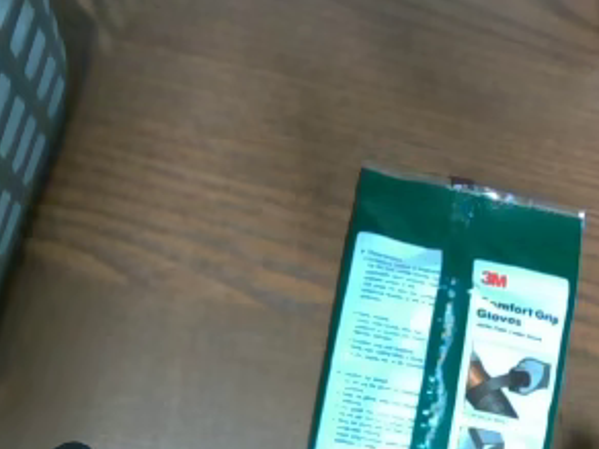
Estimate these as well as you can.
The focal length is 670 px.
How far does point <263, 394> sit from point <238, 333>? Measure in metres. Digits only. 0.036
I'd like to know the distance between point <261, 206> and point <33, 216>. Measure in metres. Digits only. 0.125
depth of point <263, 394>
Measure in metres. Digits only. 0.366
Depth to point <120, 162>, please. Measure in metres. Digits only. 0.394
